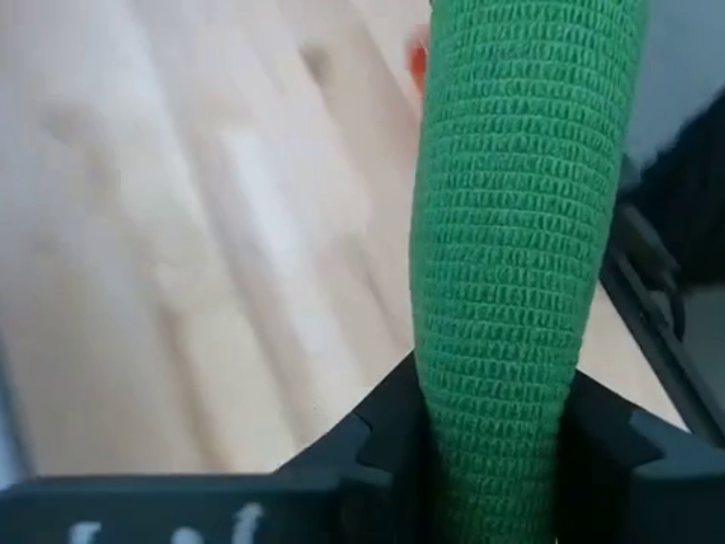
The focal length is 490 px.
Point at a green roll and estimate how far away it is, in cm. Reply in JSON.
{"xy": [535, 59], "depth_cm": 6.9}
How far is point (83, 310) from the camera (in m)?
0.258
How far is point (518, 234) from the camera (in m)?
0.072
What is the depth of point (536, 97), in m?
0.070
